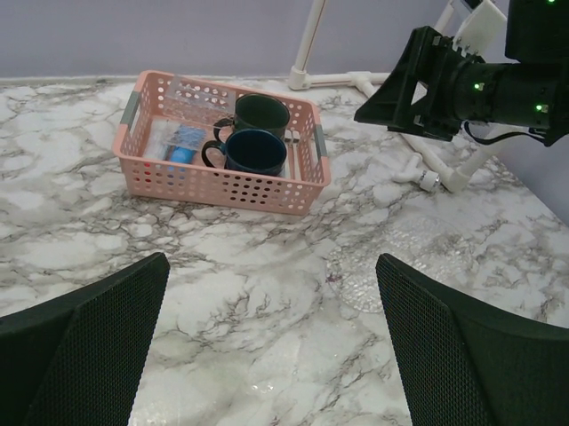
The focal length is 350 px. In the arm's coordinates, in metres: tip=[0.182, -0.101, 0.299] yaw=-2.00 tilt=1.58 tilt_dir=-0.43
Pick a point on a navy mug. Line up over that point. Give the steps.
Navy mug: at (255, 151)
Where the gripper would land: (211, 407)
Offset right in the picture ≈ 0.016 m
Offset up in the picture ≈ 0.345 m
Picture right, in the arm's axes = (cos(yaw), sin(yaw)) = (cos(-2.00), sin(-2.00)) = (-0.416, -0.909)
Picture up, in the arm's axes = (-sin(yaw), cos(yaw)) = (0.909, -0.416)
Move = offset right · picture right + offset up · picture up = 0.016 · (-0.416, -0.909) + 0.345 · (0.909, -0.416) = (0.307, -0.158) m
Target = tip + move = (0.182, -0.101) + (0.307, -0.158) = (0.489, -0.259) m
Length of the move = √(0.307² + (-0.158)²) = 0.345 m
Lined up to begin with (within 0.02 m)? 0.345 ≥ 0.02, so no
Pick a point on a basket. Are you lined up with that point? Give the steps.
Basket: at (196, 182)
Where the gripper would land: (211, 407)
Offset right in the picture ≈ -0.060 m
Offset up in the picture ≈ 0.266 m
Picture right, in the arm's axes = (cos(yaw), sin(yaw)) = (cos(-2.00), sin(-2.00)) = (-0.416, -0.909)
Picture up, in the arm's axes = (-sin(yaw), cos(yaw)) = (0.909, -0.416)
Move = offset right · picture right + offset up · picture up = -0.060 · (-0.416, -0.909) + 0.266 · (0.909, -0.416) = (0.267, -0.056) m
Target = tip + move = (0.182, -0.101) + (0.267, -0.056) = (0.449, -0.157) m
Length of the move = √(0.267² + (-0.056)²) = 0.273 m
Lined up (within 0.02 m)? 0.273 ≥ 0.02, so no
